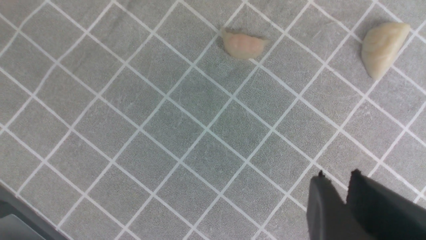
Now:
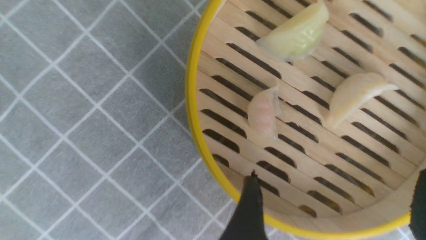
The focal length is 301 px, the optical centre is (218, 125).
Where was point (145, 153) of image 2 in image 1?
out of view
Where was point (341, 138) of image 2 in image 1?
out of view
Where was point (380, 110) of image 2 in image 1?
out of view
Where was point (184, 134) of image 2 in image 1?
out of view
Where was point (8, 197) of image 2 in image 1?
out of view
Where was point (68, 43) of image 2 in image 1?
out of view
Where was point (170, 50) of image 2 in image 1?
out of view
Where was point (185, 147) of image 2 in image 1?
out of view
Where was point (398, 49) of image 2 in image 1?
out of view
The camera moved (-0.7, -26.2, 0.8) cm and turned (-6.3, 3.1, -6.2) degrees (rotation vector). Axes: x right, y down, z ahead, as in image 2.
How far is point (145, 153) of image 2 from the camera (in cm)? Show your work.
Match in image 1: out of view, so can't triangulate
Depth by eye ≈ 26.7 cm
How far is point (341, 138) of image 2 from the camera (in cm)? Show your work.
Match in image 1: out of view, so can't triangulate
Depth by eye ≈ 24.9 cm
